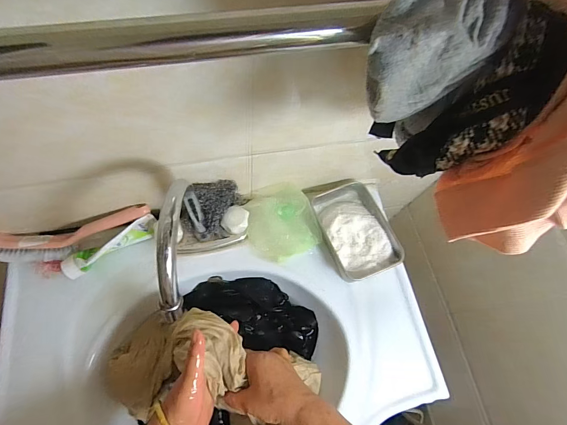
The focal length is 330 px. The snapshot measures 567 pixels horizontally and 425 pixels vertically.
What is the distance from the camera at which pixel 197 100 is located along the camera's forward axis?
312 millimetres

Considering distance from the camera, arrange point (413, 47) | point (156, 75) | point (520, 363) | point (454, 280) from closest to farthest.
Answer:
point (413, 47) → point (156, 75) → point (520, 363) → point (454, 280)

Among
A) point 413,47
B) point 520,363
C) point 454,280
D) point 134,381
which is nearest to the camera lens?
point 413,47

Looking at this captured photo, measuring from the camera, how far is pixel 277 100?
1.119 feet

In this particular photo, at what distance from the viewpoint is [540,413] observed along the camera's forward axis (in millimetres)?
531

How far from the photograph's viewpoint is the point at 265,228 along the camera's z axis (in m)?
0.53

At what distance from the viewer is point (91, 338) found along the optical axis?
1.491ft

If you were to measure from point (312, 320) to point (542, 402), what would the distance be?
363mm

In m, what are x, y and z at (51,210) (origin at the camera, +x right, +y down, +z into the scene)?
(-0.339, -0.002, 0.459)

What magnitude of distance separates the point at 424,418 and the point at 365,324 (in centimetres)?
52.4

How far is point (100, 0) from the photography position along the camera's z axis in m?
0.21

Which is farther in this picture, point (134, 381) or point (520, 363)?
point (520, 363)

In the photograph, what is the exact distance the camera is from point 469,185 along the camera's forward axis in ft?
0.61

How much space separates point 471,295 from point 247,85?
22.72 inches

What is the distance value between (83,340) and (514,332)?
66.8 cm

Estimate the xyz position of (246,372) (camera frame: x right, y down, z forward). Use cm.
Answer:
(-4.7, 19.6, 40.0)

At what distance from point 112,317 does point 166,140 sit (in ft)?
0.93

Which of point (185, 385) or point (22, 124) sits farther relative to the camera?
point (185, 385)

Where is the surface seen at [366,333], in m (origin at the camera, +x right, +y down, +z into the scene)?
(0.122, 0.182, 0.501)

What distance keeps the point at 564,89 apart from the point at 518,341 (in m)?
0.55

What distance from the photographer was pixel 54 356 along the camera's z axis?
43.9 cm

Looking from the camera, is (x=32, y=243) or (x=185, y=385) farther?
(x=32, y=243)

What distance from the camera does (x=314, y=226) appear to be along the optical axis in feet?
1.74
